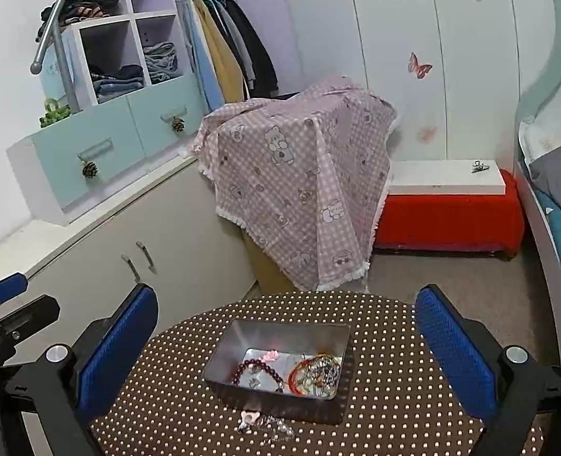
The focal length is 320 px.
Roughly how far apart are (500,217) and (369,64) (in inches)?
37.26

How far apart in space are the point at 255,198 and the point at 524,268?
126.5 cm

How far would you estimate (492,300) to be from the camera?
3.664 ft

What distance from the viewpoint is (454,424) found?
0.246 m

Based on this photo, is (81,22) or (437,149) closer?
(81,22)

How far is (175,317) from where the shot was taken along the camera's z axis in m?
1.073

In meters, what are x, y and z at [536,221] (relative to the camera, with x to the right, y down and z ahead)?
(0.989, 0.003, 0.960)

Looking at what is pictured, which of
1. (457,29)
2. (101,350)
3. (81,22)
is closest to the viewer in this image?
(101,350)

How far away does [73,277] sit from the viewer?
0.726 m

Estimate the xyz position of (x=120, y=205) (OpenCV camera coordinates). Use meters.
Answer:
(-0.470, -0.057, 0.860)

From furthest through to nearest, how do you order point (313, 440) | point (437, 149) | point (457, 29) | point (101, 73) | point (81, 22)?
point (437, 149) → point (457, 29) → point (101, 73) → point (81, 22) → point (313, 440)

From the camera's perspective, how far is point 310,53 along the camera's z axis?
1461mm

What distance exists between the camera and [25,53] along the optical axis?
0.812 m

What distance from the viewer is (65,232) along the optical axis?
2.505 ft

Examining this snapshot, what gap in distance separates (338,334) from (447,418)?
6.16 inches

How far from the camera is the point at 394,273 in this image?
144.2cm

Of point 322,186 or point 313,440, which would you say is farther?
point 322,186

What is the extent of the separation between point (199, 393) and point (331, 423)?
0.168m

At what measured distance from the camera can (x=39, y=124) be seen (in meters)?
0.945

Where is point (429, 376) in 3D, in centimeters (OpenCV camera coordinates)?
(16.4, 17.0, 30.5)

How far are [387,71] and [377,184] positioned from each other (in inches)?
22.57

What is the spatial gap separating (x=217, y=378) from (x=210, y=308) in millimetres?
945

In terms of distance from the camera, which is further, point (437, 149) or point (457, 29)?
point (437, 149)
